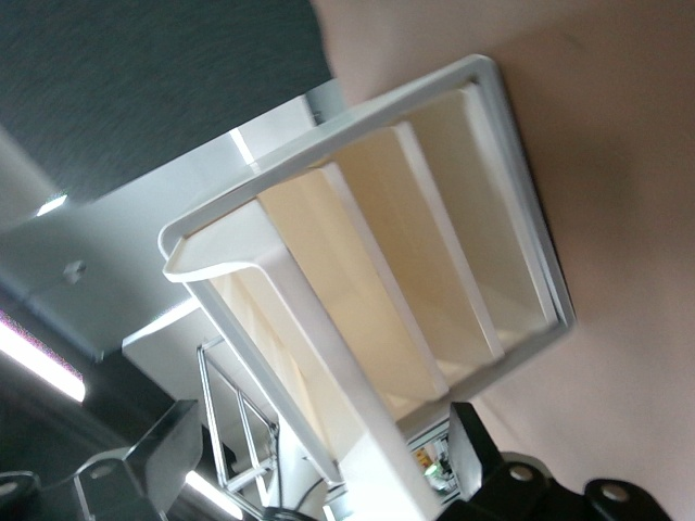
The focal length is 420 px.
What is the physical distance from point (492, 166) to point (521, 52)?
0.318ft

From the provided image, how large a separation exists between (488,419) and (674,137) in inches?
34.16

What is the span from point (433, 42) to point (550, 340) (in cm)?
31.3

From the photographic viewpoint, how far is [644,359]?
349 millimetres

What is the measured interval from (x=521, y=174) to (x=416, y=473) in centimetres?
25.7

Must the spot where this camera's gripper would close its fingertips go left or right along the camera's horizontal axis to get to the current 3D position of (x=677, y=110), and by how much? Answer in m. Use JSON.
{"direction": "right", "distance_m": 0.183}

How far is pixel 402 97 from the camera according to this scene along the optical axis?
315 mm

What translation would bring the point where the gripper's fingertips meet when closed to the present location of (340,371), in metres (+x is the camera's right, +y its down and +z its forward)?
(0.004, 0.003, 0.093)

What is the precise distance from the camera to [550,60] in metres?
0.280

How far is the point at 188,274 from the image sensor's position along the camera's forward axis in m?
0.232

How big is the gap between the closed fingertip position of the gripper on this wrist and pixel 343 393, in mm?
102

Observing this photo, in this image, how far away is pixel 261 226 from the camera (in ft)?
0.856

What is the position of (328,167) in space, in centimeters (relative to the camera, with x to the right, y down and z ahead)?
(-1.7, -7.4, 32.1)

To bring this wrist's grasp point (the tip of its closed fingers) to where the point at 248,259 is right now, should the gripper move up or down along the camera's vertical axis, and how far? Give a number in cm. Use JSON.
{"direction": "up", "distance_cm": 6.5}

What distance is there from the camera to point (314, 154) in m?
0.307

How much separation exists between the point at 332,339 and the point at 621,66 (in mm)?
227

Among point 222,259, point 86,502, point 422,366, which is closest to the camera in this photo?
point 86,502

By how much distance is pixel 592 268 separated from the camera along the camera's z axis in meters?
0.351

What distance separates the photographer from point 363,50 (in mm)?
556

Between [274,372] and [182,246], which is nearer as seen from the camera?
[182,246]

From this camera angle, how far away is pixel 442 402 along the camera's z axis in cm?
41.3

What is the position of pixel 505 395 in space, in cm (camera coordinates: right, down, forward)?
(27.8, 23.5, 75.4)

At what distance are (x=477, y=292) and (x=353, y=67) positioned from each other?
40.3 cm

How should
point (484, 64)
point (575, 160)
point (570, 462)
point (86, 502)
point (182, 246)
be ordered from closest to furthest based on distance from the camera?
1. point (86, 502)
2. point (182, 246)
3. point (575, 160)
4. point (484, 64)
5. point (570, 462)

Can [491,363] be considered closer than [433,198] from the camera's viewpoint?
No

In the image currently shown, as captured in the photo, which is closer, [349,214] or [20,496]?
[20,496]

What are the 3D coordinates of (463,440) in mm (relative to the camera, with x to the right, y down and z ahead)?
(34, 54, 128)
